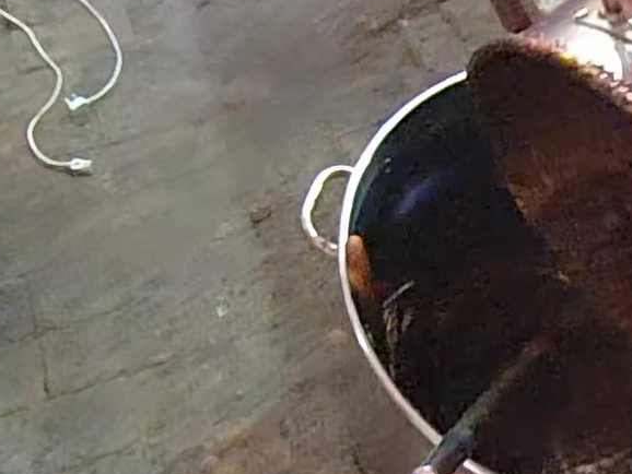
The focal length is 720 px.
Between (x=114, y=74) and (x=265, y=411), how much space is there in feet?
2.518

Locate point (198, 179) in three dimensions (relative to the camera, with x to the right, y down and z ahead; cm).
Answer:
(-22.8, -11.1, 140.6)

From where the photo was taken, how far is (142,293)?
128.0cm

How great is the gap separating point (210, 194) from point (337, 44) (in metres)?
0.459

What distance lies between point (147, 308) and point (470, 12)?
3.111ft

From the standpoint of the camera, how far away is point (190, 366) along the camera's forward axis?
3.978 ft

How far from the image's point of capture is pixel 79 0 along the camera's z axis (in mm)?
1644

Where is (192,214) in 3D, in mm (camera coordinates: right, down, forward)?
(-232, -42, 1366)

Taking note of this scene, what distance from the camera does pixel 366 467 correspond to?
112.6 centimetres

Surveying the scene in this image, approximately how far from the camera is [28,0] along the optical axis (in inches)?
64.45

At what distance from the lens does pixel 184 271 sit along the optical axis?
130.7 centimetres

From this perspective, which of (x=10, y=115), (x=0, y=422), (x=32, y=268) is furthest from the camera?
(x=10, y=115)

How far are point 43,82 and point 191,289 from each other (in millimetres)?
589

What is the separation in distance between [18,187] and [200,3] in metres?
0.574

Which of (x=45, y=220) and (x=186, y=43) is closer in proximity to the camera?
(x=45, y=220)

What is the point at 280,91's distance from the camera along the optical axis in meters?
1.519

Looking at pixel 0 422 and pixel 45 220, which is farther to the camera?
pixel 45 220

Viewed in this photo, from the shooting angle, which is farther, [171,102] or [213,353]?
[171,102]

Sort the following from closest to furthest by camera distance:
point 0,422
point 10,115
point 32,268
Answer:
1. point 0,422
2. point 32,268
3. point 10,115

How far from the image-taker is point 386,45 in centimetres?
156.7

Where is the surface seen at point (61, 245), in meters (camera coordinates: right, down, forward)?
(-0.465, 0.015, 1.334)

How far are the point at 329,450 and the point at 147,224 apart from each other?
1.780ft

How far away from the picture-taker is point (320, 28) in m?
1.581
